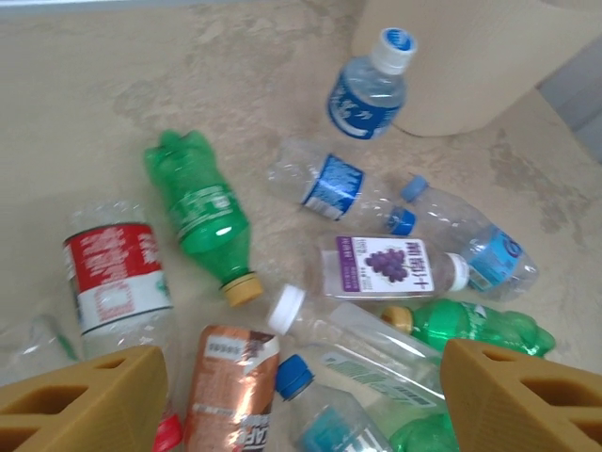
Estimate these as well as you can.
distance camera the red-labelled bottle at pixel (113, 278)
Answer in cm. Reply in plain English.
Roughly 24.4 cm.
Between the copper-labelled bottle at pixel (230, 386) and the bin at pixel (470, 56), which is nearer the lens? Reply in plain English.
The copper-labelled bottle, I think.
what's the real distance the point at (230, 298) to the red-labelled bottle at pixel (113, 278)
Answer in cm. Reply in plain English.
About 8.4 cm, straight-line.
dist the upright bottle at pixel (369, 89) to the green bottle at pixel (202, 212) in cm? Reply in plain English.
Straight line: 17.2 cm.
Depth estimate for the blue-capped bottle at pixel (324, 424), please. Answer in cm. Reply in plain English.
The depth is 26.2 cm.
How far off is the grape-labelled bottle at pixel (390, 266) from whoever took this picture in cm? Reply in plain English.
Looks like 33.9 cm.
